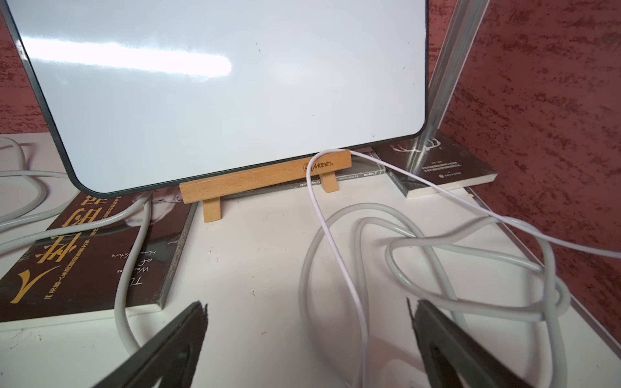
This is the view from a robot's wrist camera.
Compared with the jaws, the book located at (59, 285) is off to the left.
Projected onto the approach axis, the distance from the fingertips to the book located at (59, 285) comes to 0.071m.
